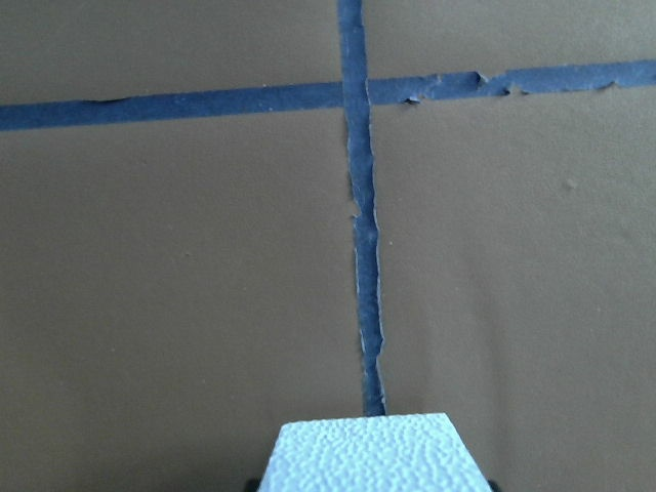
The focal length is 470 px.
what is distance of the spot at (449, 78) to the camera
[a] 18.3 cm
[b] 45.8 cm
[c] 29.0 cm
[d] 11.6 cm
[a] 18.3 cm
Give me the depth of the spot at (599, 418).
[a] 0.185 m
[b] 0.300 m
[a] 0.185 m
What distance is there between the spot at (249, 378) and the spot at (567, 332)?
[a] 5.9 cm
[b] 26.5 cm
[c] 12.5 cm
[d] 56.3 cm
[c] 12.5 cm
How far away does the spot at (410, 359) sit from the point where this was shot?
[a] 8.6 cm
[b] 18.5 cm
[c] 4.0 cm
[b] 18.5 cm
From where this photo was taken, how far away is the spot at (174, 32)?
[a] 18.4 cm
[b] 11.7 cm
[a] 18.4 cm
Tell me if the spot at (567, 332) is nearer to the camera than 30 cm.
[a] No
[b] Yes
[b] Yes
